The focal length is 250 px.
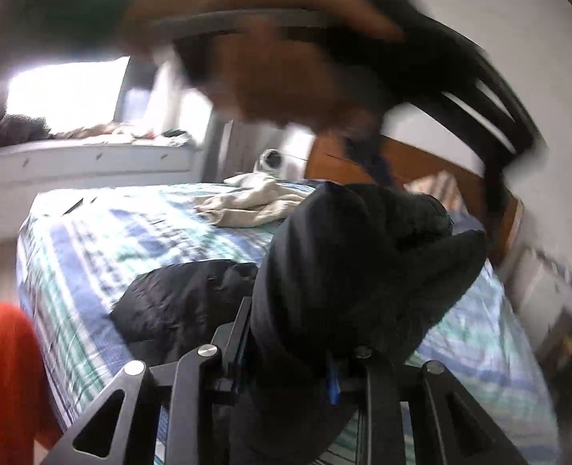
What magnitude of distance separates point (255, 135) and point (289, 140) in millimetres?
410

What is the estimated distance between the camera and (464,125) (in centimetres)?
8.4

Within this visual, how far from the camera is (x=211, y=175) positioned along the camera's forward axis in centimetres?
225.3

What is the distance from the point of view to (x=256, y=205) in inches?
33.84

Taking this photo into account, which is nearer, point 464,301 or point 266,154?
point 464,301

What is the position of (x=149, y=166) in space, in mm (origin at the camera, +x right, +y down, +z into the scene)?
(-1129, -552, 1779)

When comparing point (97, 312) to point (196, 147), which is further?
point (196, 147)

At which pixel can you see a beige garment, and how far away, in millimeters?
[247, 201], 834 millimeters

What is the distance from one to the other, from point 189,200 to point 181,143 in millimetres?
1522

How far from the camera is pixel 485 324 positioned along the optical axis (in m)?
0.53

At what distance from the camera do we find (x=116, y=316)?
0.26 meters

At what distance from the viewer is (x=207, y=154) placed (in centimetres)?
223.7

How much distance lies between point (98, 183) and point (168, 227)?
1.45 meters

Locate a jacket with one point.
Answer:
(351,265)

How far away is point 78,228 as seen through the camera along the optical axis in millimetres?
410

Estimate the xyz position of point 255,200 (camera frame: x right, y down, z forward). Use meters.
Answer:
(-0.105, -0.113, 0.860)

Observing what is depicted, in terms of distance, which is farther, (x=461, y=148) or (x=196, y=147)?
(x=196, y=147)

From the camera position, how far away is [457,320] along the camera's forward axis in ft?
1.79

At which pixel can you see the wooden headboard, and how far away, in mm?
(408, 161), 1608 mm

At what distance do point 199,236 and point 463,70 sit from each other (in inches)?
22.89
